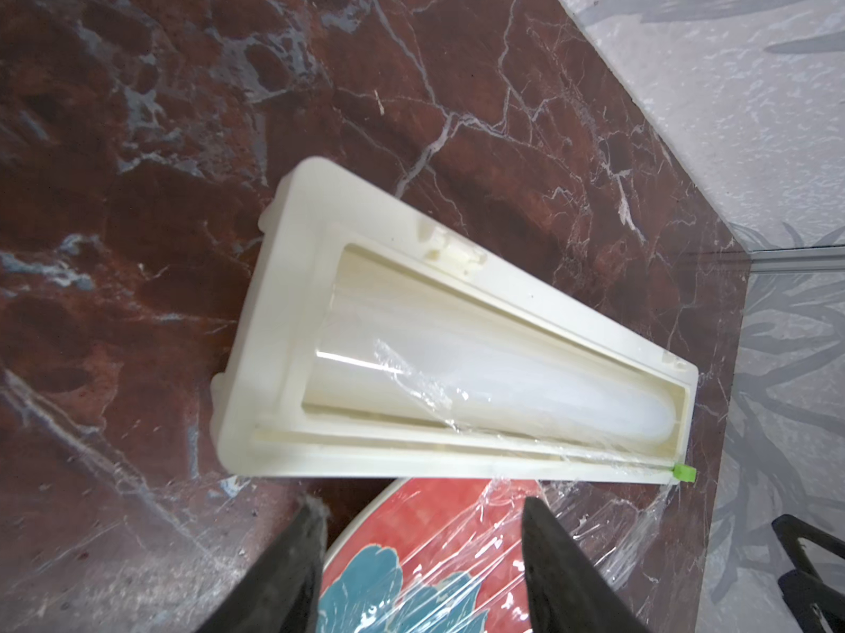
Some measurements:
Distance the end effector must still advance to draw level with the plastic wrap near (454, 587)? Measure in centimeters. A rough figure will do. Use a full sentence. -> In the gripper's forward direction, the gap from the tips to the plastic wrap near (454, 587) measures 8 centimeters.
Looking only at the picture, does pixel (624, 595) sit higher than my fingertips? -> No.
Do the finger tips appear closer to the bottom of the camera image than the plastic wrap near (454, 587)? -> No.
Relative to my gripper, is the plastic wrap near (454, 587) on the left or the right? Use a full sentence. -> For alignment with the plastic wrap near (454, 587), the direction of travel is right.
